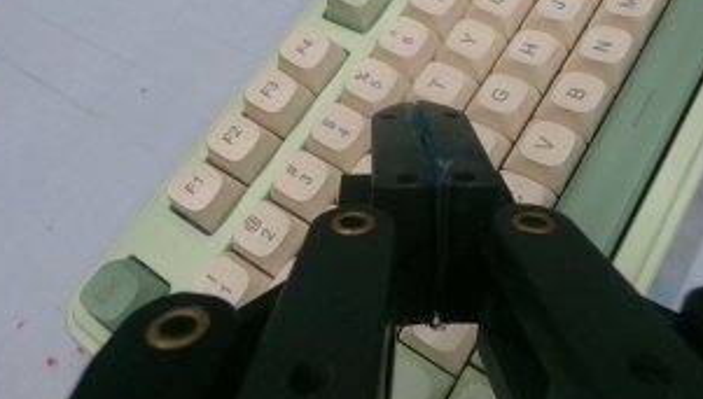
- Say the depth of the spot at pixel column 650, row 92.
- 5.3 in
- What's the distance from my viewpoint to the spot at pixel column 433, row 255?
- 3.5 in
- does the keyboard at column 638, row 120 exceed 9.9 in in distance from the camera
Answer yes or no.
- no
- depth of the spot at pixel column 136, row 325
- 2.5 in
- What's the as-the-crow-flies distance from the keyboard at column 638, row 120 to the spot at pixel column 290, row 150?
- 4.0 in
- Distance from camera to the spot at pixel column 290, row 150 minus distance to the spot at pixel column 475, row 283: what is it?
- 2.8 in
